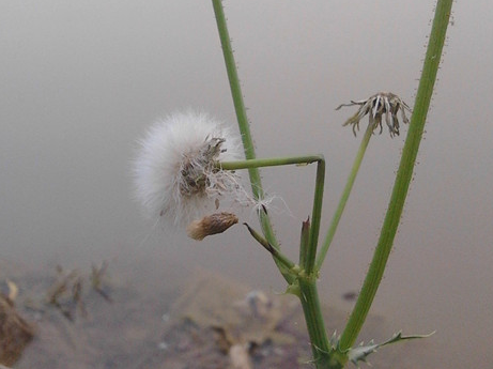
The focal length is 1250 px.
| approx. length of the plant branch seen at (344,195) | 3.7 centimetres. |
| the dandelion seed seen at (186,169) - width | 3.0 centimetres. |
